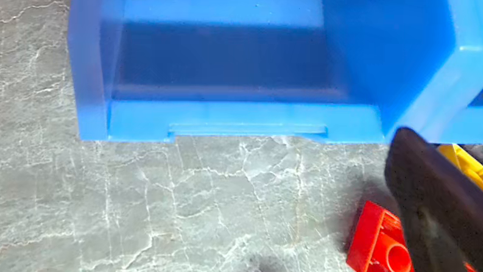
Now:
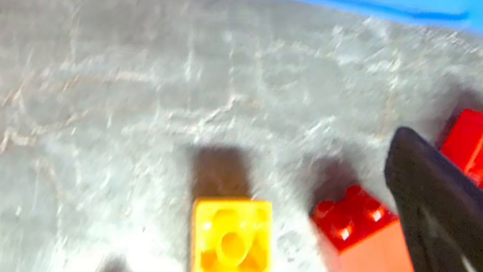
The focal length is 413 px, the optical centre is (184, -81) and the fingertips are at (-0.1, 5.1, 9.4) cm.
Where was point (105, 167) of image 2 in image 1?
out of view
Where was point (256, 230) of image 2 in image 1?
out of view
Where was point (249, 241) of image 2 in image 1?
out of view
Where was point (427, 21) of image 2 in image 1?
[304, 136]
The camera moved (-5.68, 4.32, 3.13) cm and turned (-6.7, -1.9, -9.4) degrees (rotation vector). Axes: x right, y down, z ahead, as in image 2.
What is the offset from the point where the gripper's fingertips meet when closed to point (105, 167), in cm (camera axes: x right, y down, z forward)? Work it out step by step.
In image 1: out of view, so can't triangulate
Depth by eye ≈ 19.2 cm
Right of the camera ≈ -3.7 cm
Down from the camera ≈ 10.8 cm
From the fingertips = (right, down, depth) − fingertips = (-3.7, 10.8, 19.2) − (-0.1, 5.1, 9.4) = (-3.6, 5.7, 9.8) cm
If I closed now, would that point be between the fingertips? no
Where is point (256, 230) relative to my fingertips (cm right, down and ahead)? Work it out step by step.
In image 1: out of view, so can't triangulate
Depth by eye ≈ 17.6 cm
Right of the camera ≈ 3.1 cm
Down from the camera ≈ 12.4 cm
From the fingertips = (right, down, depth) − fingertips = (3.1, 12.4, 17.6) − (-0.1, 5.1, 9.4) = (3.2, 7.3, 8.2) cm
If I closed now, would that point be between the fingertips? no
